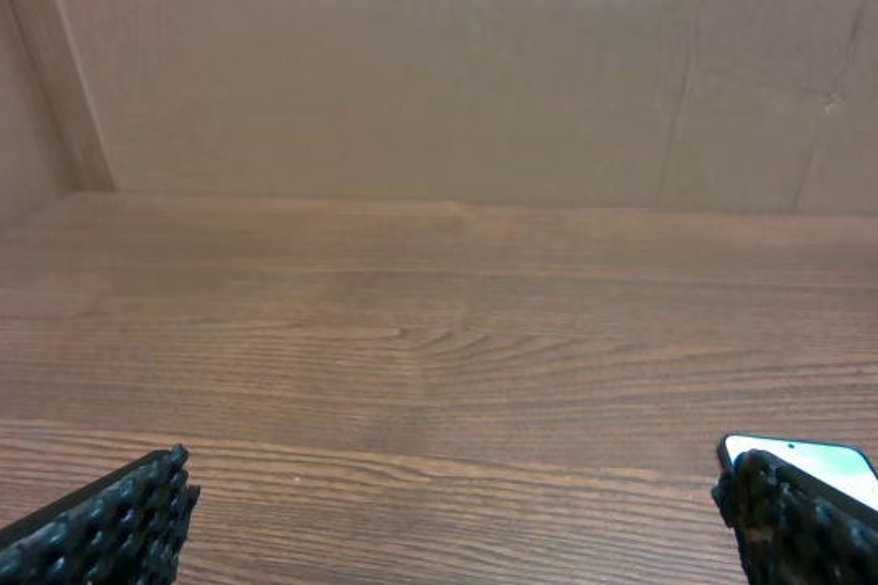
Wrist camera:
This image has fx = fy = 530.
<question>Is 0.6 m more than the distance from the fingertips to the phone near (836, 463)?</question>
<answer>Yes</answer>
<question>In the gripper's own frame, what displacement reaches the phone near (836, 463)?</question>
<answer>Right: 0.216 m / down: 0.137 m / forward: 0.145 m</answer>
